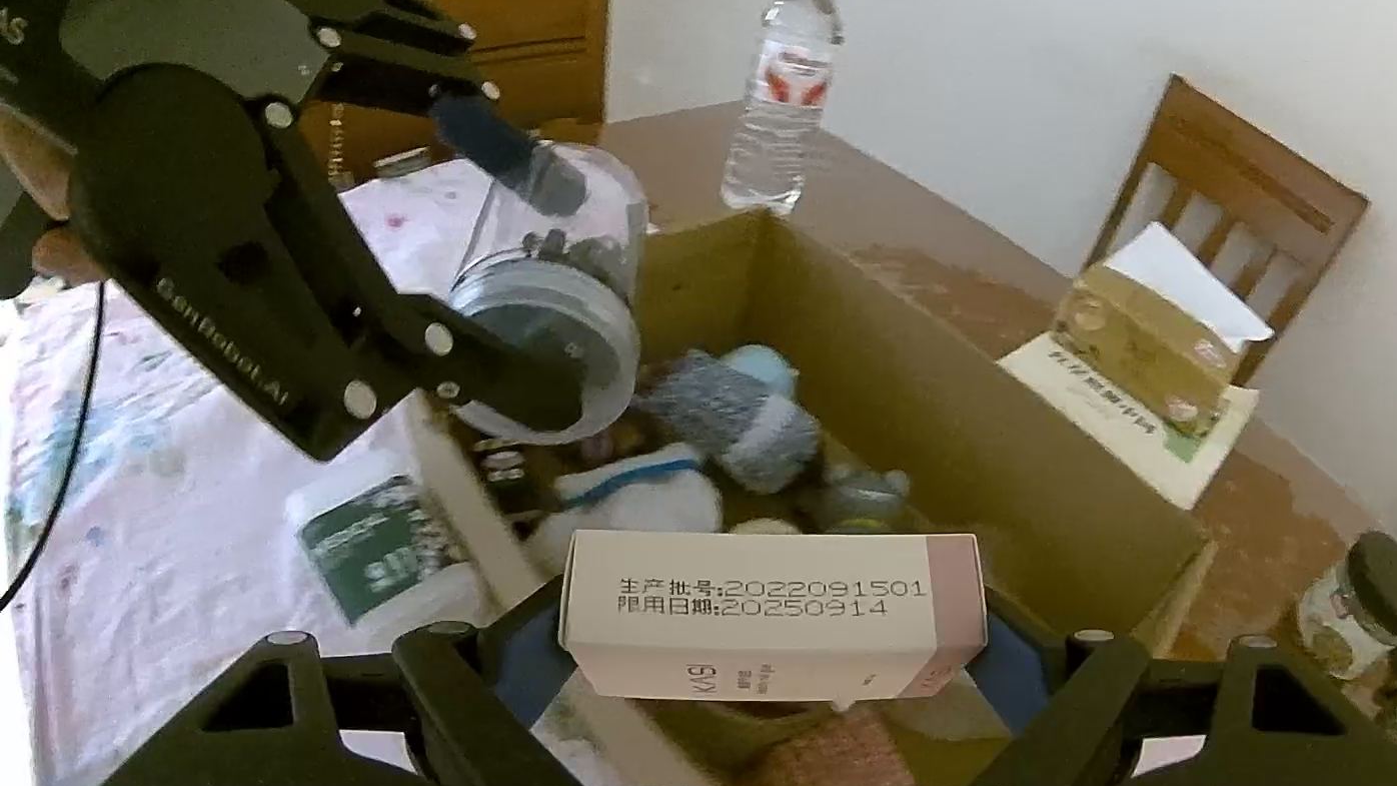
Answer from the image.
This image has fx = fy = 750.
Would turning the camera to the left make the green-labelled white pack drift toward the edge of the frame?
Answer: no
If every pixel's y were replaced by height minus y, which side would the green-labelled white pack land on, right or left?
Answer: left
